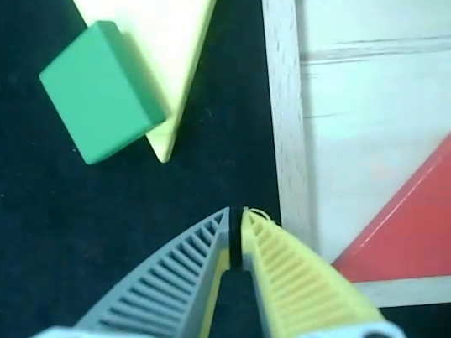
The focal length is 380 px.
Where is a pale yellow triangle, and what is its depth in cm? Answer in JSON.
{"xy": [166, 15], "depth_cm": 12.2}
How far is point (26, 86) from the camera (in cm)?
13.7
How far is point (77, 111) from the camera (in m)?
0.12
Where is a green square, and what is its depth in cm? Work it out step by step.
Pixel: (99, 91)
Endpoints: (72, 42), (132, 142)
Apparent size = √((132 - 72)² + (142 - 42)²) = 117 px
Actual size ≈ 3.5 cm
Distance = focal length × actual size / apparent size = 380 × 3.5 / 117 = 11.4 cm
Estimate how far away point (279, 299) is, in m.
0.09
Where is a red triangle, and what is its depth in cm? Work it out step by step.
Pixel: (439, 217)
Endpoints: (427, 157), (436, 275)
Apparent size = √((436 - 427)² + (275 - 157)²) = 118 px
Actual size ≈ 4.0 cm
Distance = focal length × actual size / apparent size = 380 × 4.0 / 118 = 12.9 cm
